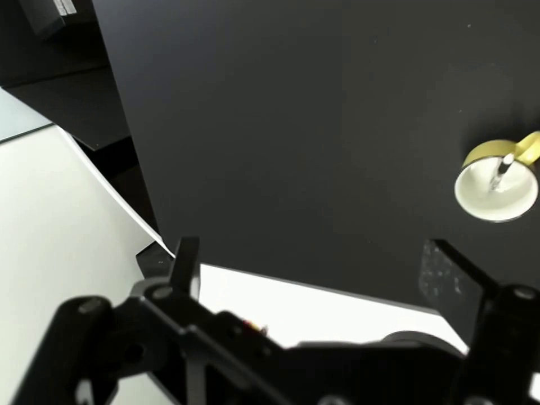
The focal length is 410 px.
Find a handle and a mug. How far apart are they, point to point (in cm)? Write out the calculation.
Handle: at (532, 145), depth: about 50.9 cm
Mug: at (497, 184), depth: about 57.2 cm
Offset across the image: about 4.6 cm
Depth offset = 57.2 - 50.9 = 6.3 cm
Total distance = sqrt(offset across the image^2 + depth offset^2) = sqrt(4.6^2 + 6.3^2) = 7.8 cm
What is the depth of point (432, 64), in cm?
58.8
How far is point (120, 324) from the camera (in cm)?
11.0
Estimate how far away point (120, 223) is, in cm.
178.7
